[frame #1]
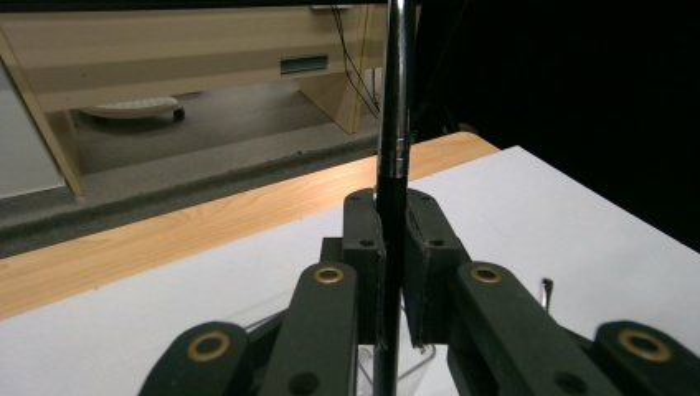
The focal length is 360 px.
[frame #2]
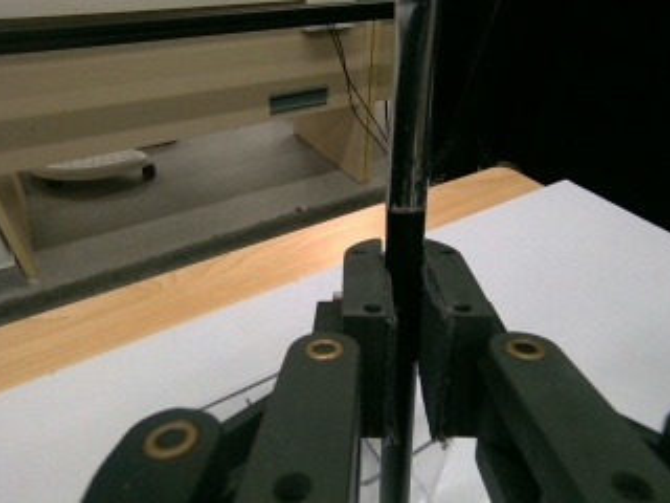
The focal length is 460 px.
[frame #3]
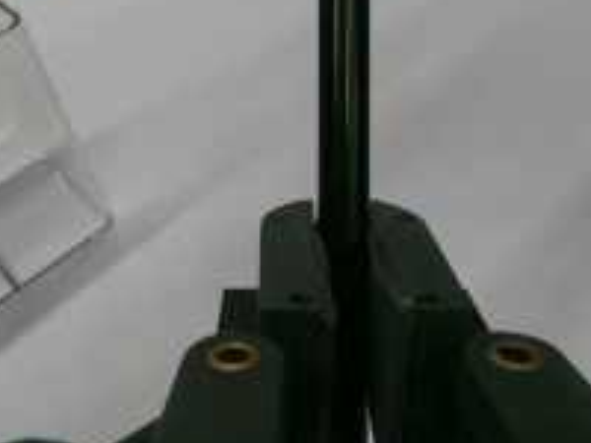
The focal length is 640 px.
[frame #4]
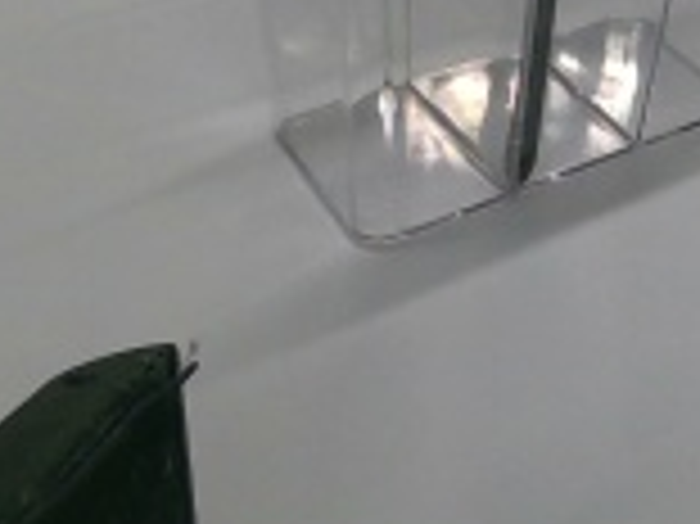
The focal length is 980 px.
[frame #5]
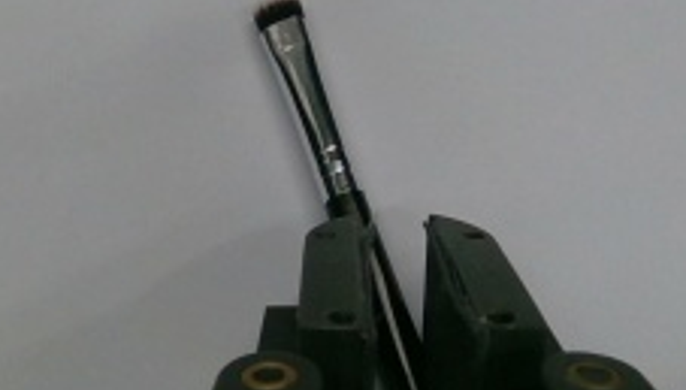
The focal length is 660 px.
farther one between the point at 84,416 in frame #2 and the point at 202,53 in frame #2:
The point at 202,53 in frame #2
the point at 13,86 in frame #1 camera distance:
97.9 centimeters
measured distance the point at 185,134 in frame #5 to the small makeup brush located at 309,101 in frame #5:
2.5 centimeters
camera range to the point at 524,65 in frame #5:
13.8 centimeters
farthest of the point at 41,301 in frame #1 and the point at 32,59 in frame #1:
The point at 32,59 in frame #1
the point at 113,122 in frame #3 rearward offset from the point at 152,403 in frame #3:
9.0 centimeters
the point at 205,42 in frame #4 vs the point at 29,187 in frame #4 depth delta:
4.6 centimeters
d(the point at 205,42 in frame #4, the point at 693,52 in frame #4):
14.6 centimeters
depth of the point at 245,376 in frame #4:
21.7 centimeters
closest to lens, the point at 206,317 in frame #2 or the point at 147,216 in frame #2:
The point at 206,317 in frame #2
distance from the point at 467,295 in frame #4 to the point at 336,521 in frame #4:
6.7 centimeters
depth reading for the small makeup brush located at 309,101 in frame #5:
13.1 centimeters
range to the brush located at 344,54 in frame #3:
8.3 centimeters
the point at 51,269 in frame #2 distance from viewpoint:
137.7 centimeters
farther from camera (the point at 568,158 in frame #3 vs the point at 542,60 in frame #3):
The point at 542,60 in frame #3
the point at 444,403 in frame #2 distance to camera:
8.0 centimeters
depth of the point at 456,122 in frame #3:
25.3 centimeters
